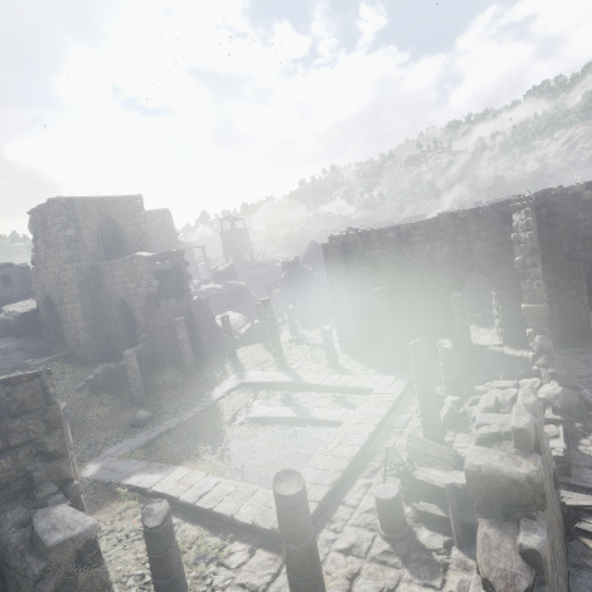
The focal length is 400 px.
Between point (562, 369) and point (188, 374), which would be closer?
point (562, 369)

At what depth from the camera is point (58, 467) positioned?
5.39 m

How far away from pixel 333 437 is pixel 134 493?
6.49 metres

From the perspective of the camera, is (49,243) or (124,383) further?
(49,243)

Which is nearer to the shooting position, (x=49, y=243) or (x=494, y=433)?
(x=494, y=433)

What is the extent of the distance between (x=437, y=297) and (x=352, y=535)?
13.9 m

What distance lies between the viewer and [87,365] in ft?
83.3

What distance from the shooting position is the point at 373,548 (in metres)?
9.31

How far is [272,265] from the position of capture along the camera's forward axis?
60.4 m

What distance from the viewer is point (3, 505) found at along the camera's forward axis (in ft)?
15.9

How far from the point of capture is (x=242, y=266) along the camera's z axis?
6097 cm

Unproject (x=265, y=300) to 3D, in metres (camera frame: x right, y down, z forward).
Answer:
(-1.75, 0.17, 23.07)

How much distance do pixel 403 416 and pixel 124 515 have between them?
9389 mm

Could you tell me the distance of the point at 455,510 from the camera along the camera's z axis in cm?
895

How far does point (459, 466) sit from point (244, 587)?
20.2 feet

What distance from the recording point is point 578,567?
7.79 metres

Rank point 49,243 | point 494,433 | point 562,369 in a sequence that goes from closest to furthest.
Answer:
point 494,433
point 562,369
point 49,243

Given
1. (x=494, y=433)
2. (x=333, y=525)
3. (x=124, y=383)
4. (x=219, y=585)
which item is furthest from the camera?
(x=124, y=383)

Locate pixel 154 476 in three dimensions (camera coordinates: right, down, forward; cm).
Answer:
(-450, 568, 1340)

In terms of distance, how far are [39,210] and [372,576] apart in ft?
90.7

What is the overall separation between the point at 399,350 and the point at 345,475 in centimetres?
1178

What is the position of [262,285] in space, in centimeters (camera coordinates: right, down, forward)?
(-485, -175, 5878)

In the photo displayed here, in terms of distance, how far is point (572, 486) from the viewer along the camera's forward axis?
9630mm
